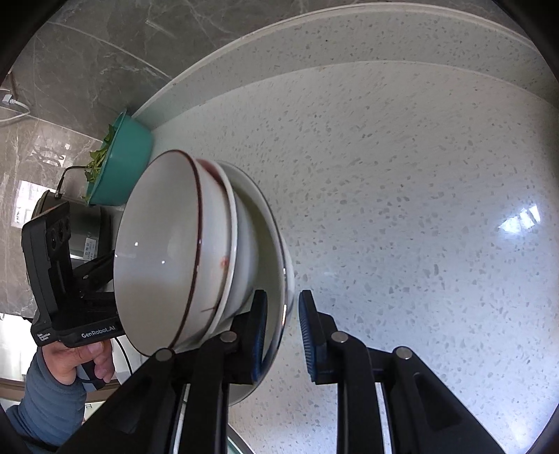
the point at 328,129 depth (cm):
14.7
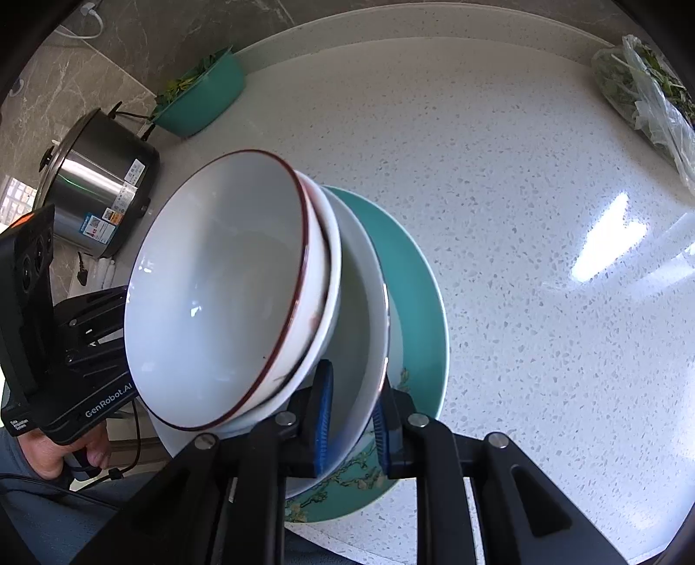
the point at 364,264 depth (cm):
9.3
